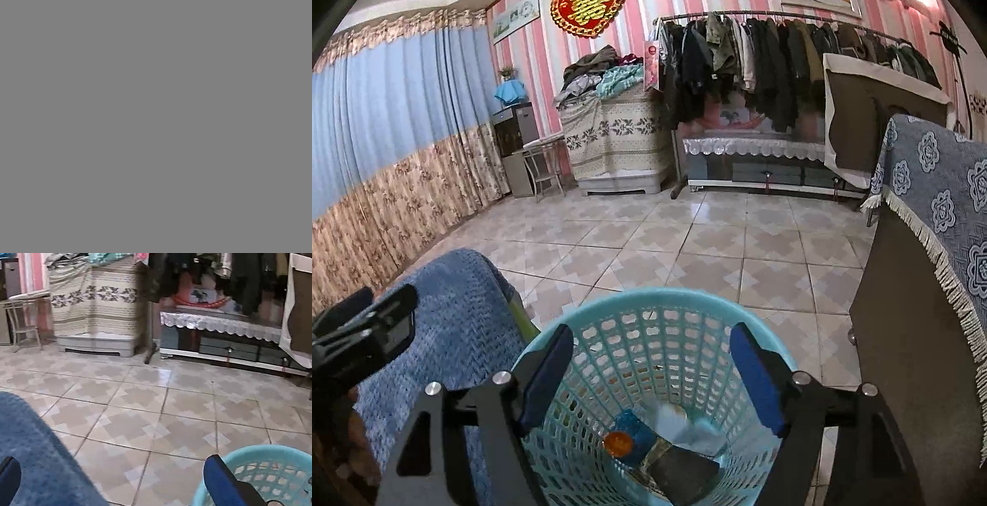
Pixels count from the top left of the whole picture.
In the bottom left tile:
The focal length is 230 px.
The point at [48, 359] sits 1.86 m from the camera.
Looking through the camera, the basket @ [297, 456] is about 0.29 m away.
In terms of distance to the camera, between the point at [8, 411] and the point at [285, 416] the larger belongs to the point at [285, 416].
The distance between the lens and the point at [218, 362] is 1.92 m.
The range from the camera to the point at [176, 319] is 1.84 m.
